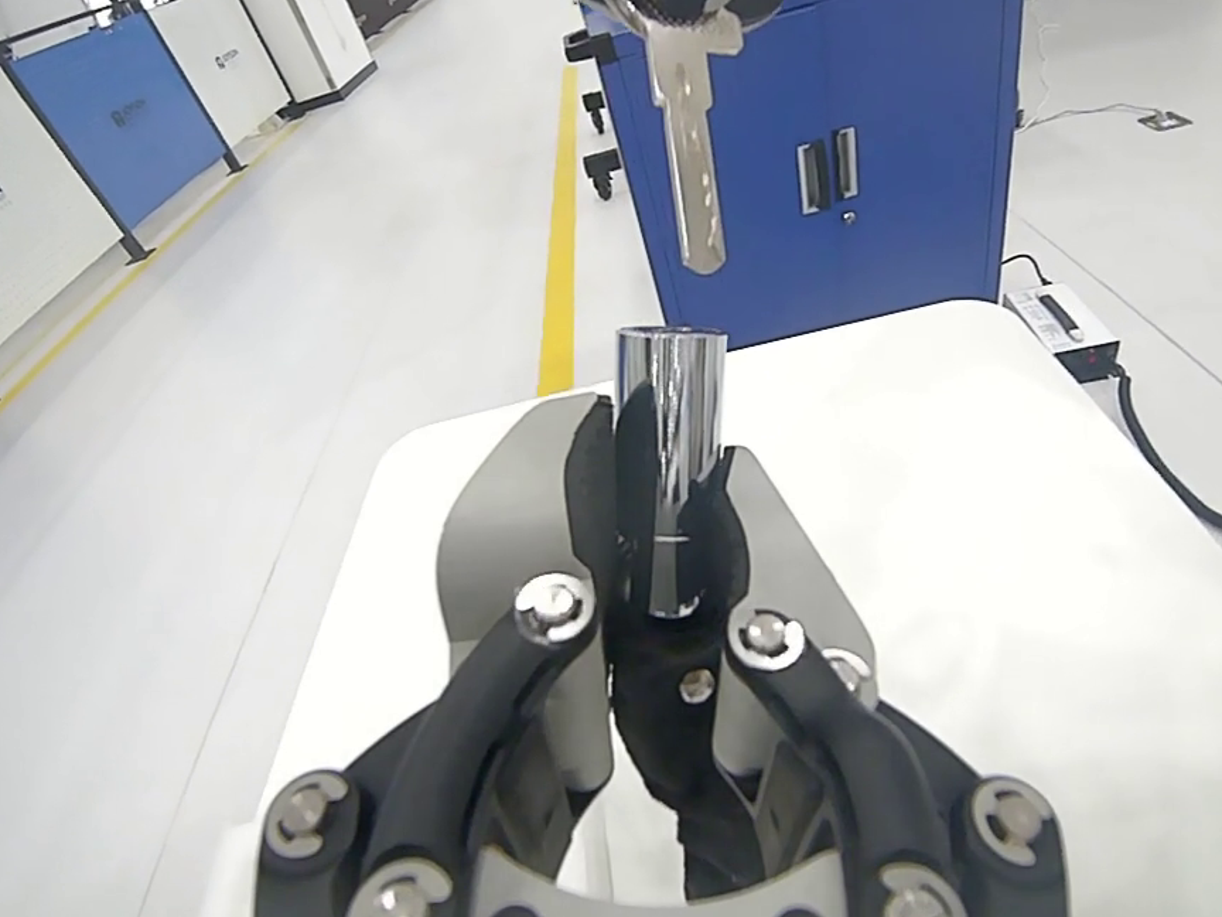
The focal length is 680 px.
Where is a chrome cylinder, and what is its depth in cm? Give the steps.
Location: (669, 372)
Edge pixels: (660, 617), (672, 329)
Apparent span = sqrt((672 - 660)**2 + (617 - 329)**2) = 288 px
Physical span ~ 5.0 cm
Depth = focal length * physical span / apparent span = 680 * 5.0 / 288 = 11.8 cm
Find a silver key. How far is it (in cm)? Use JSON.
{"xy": [676, 50], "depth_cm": 10.9}
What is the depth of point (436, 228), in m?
2.846
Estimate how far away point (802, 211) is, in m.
1.121
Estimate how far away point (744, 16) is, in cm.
11.8
